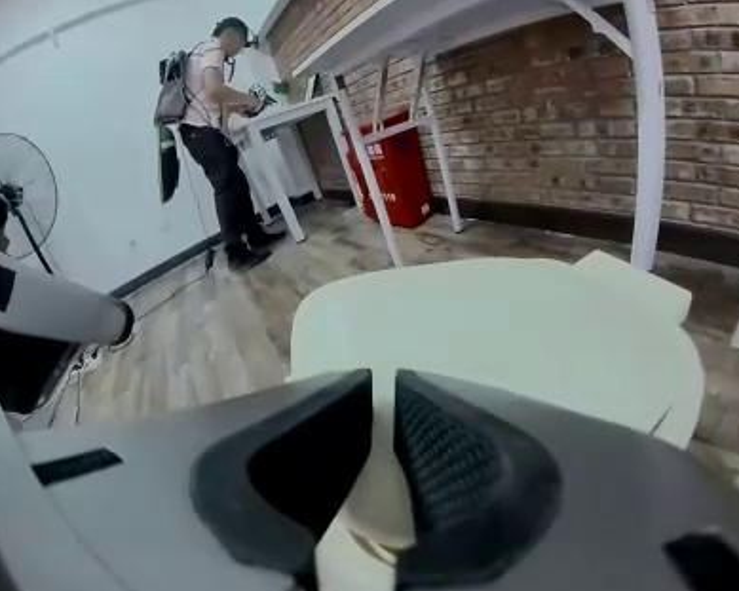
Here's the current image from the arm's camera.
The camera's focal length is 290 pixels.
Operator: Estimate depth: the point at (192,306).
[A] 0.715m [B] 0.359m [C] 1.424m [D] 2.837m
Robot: [C] 1.424m
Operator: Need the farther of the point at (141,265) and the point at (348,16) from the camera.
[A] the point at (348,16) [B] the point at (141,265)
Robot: [B] the point at (141,265)
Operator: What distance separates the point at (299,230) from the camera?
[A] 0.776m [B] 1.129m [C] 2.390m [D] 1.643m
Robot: [D] 1.643m
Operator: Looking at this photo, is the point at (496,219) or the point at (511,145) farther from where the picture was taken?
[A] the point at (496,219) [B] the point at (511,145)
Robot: [A] the point at (496,219)
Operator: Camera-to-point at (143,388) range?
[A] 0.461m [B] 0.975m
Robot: [B] 0.975m
